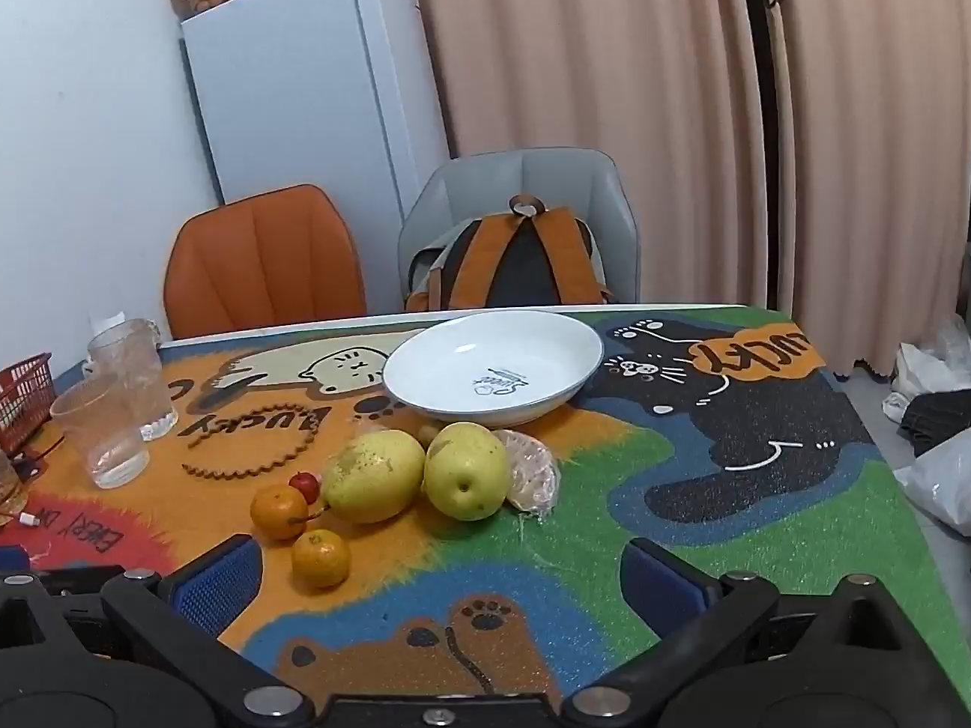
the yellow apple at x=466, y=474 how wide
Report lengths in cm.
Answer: 5.6 cm
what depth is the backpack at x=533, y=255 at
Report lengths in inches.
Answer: 36.7 in
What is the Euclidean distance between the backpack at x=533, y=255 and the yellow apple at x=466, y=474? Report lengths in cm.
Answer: 66.7 cm
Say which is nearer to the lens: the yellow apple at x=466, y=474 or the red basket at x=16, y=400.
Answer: The yellow apple
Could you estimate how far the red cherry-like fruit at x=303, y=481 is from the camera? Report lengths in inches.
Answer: 17.0 in
